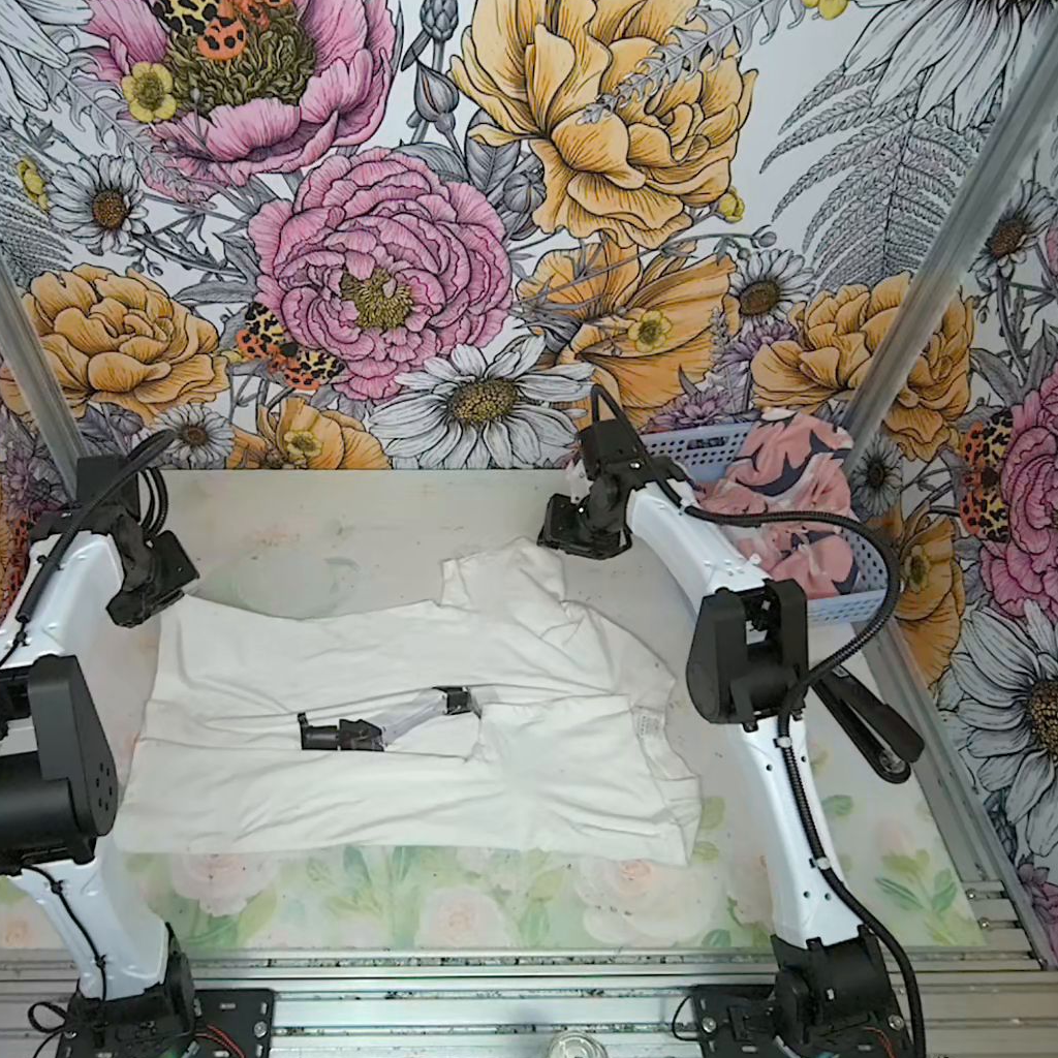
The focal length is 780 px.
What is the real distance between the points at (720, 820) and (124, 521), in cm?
71.6
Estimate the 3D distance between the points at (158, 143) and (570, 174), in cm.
47.4
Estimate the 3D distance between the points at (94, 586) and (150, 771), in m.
0.382
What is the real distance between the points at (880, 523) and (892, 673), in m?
0.239
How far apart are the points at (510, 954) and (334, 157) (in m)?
0.899
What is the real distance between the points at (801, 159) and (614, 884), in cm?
84.6
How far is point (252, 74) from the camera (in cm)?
84.0
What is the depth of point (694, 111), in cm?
87.0
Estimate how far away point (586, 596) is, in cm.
109.6
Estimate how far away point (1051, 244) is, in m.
0.846
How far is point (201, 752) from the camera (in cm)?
93.7
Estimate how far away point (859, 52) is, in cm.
82.5
